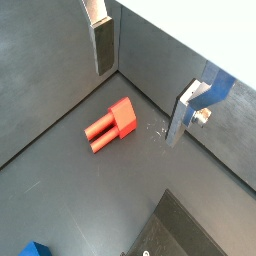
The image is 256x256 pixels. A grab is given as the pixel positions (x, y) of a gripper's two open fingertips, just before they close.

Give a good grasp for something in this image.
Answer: [[104, 105], [123, 144]]

